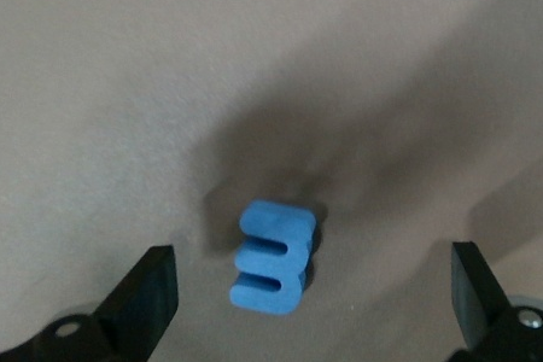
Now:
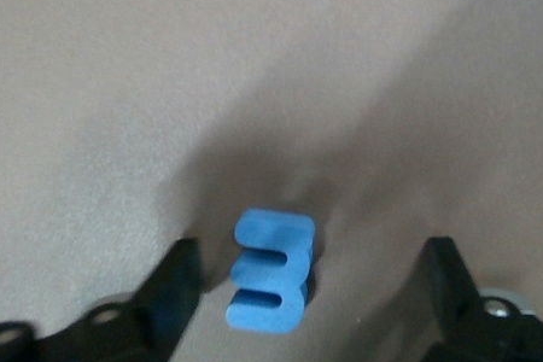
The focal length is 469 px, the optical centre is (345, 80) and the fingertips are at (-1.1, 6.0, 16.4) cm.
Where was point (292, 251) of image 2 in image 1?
[292, 242]
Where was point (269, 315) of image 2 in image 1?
[269, 298]
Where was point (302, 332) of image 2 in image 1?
[301, 313]
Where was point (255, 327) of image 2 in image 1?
[256, 307]
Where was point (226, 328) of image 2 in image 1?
[229, 305]
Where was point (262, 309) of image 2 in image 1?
[263, 292]
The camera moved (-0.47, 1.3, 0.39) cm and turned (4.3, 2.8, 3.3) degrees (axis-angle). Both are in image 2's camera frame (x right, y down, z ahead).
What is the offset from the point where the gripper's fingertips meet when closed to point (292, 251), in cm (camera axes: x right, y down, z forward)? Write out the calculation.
In image 1: (292, 242)
Lens distortion: small
Without the rotation = (292, 242) rotated by (-4.3, -2.8, -3.3) degrees = (278, 287)
Parallax in y = 287 - 251 = 36 px
Pixels from centre = 287 - 80 = 207 px
Depth = (focal length * move down - pixels from centre * move ahead) / parallax = (469 * 1.3 - 207 * 0.39) / 36 = (609.7 - 80.73) / 36 = 528.97 / 36 = 14.7 cm
Right of the camera = (x - centre x) * depth / focal length = (292 - 345) * 14.7 / 469 = -1.7 cm
Down from the camera = (y - centre y) * depth / focal length = (251 - 80) * 14.7 / 469 = 5.4 cm
From the fingertips = (right, down, depth) - fingertips = (-1.7, 5.4, 14.7) - (-1.1, 6.0, 16.4) = (-0.6, -0.6, -1.7) cm
Between the fingers? yes
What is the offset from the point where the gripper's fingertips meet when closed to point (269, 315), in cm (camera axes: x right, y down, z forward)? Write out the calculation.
In image 1: (269, 298)
Lens distortion: small
Without the rotation = (269, 298) rotated by (-4.3, -2.8, -3.3) degrees = (256, 350)
Parallax in y = 350 - 315 = 35 px
Pixels from centre = 350 - 80 = 270 px
Depth = (focal length * move down - pixels from centre * move ahead) / parallax = (469 * 1.3 - 270 * 0.39) / 35 = (609.7 - 105.3) / 35 = 504.4 / 35 = 14.4 cm
Right of the camera = (x - centre x) * depth / focal length = (269 - 345) * 14.4 / 469 = -2.3 cm
Down from the camera = (y - centre y) * depth / focal length = (315 - 80) * 14.4 / 469 = 7.2 cm
From the fingertips = (right, down, depth) - fingertips = (-2.3, 7.2, 14.4) - (-1.1, 6.0, 16.4) = (-1.2, 1.2, -2.0) cm
Between the fingers? maybe
